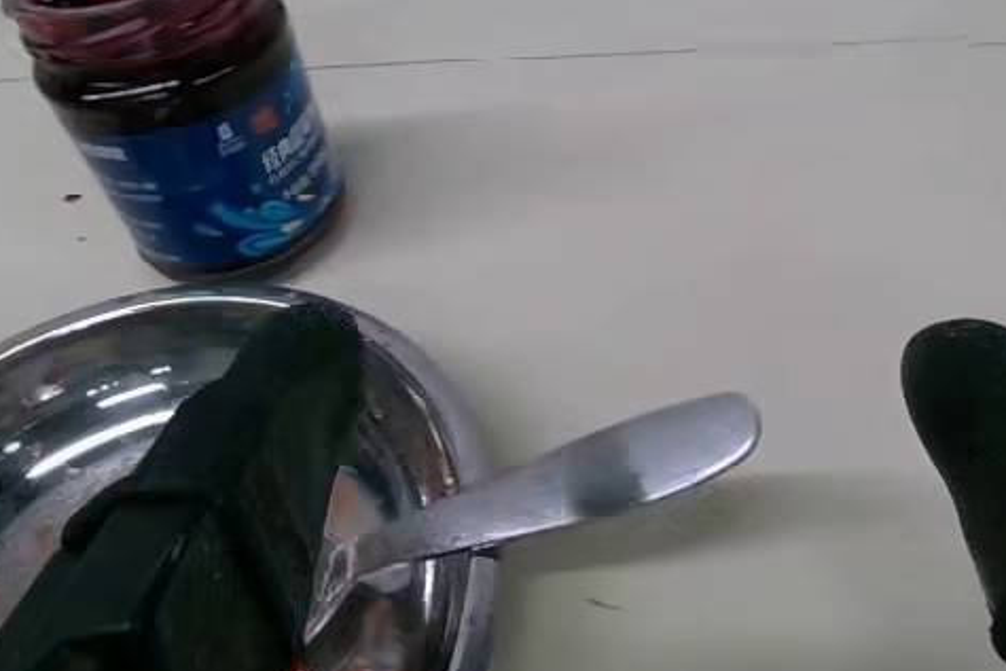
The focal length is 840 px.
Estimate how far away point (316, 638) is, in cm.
15.2
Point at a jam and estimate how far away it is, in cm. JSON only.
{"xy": [153, 26], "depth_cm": 17.8}
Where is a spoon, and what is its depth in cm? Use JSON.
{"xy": [653, 456], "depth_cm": 15.1}
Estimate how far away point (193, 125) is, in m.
0.189
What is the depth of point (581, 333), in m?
0.201
